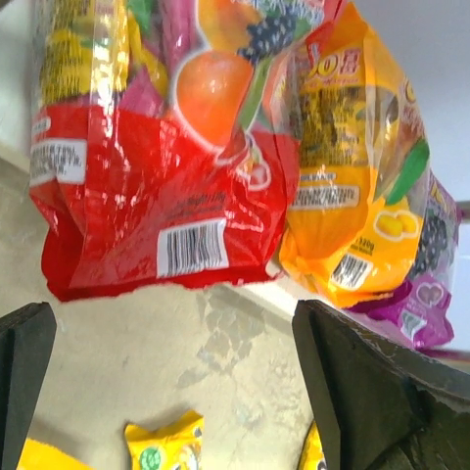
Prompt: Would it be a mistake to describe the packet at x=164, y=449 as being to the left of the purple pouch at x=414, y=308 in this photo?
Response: No.

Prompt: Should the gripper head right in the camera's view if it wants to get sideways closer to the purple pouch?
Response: Yes.

